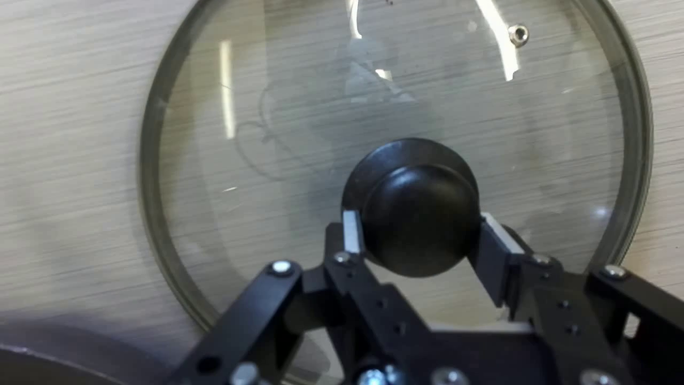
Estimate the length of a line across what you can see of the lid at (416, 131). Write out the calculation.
Actual size ≈ 25.0 cm
Endpoints: (140, 173), (647, 97)
Apparent size = √((647 − 140)² + (173 − 97)²) = 513 px
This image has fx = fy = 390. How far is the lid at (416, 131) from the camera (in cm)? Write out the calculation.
Distance from the camera = focal length × actual size ÷ apparent size = 390 × 25.0 ÷ 513 = 19.0 cm
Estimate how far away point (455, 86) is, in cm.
19.2
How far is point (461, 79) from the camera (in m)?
0.19
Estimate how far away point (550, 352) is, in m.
0.08
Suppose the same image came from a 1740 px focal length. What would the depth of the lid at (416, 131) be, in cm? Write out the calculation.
Distance from the camera = focal length × actual size ÷ apparent size = 1740 × 25.0 ÷ 513 = 84.8 cm
